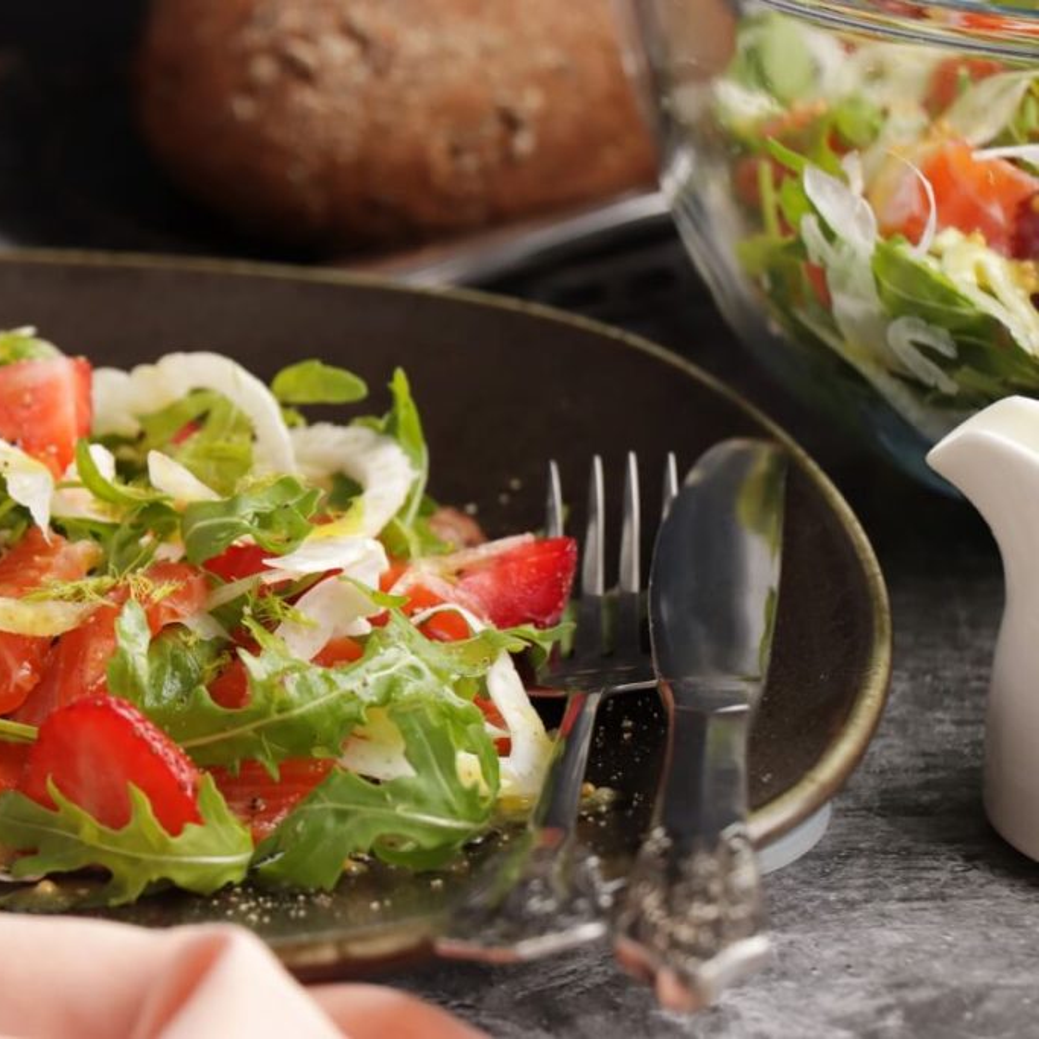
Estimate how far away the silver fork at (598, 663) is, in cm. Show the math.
Opposite edges: (634, 454), (470, 958)
Physical size across the line of sight ≈ 7.7 cm
Size in the image = √((634 - 470)² + (958 - 454)²) = 530 px
Focal length ≈ 4570 px
Distance from the camera = focal length × physical size / size in the image = 4570 × 7.7 / 530 = 66.4 cm
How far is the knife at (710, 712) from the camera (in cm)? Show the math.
Opposite edges: (717, 442), (696, 1010)
Physical size across the line of sight ≈ 8.4 cm
Size in the image = √((717 - 696)² + (1010 - 442)²) = 568 px
Distance from the camera = focal length × physical size / size in the image = 4570 × 8.4 / 568 = 67.6 cm
